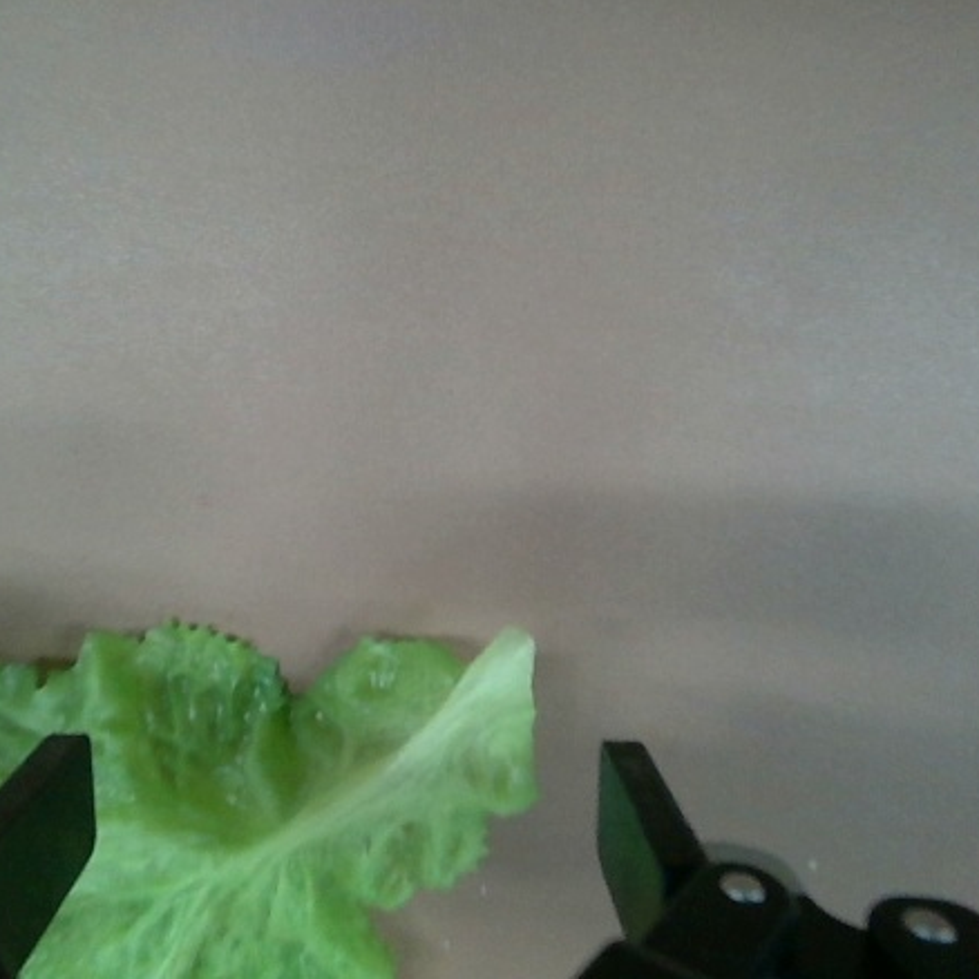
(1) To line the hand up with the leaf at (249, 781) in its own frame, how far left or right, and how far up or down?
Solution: left by 2.8cm, down by 2.6cm
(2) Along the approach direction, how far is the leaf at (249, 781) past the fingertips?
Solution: 4.1cm
